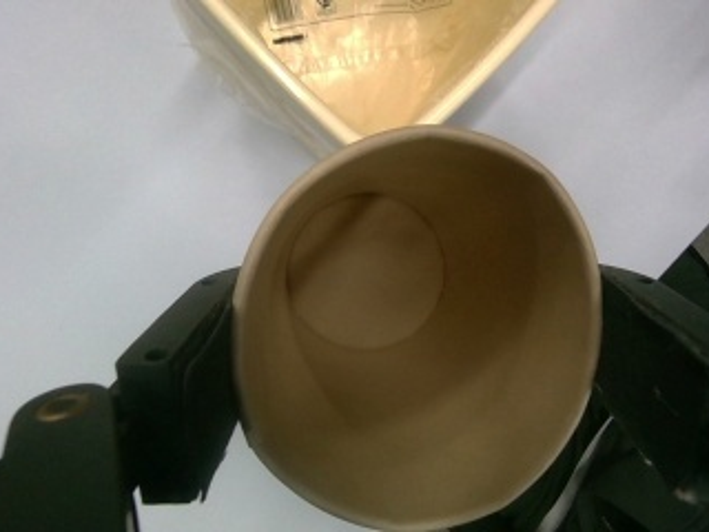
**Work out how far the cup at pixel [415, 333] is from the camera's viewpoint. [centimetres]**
Roughly 14.8 cm

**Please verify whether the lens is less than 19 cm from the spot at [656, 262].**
No

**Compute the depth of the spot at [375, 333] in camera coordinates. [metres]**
Roughly 0.163 m

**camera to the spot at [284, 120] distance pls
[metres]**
Roughly 0.263 m

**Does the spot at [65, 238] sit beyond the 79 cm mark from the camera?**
No

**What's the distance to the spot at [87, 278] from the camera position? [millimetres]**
Roughly 341 mm

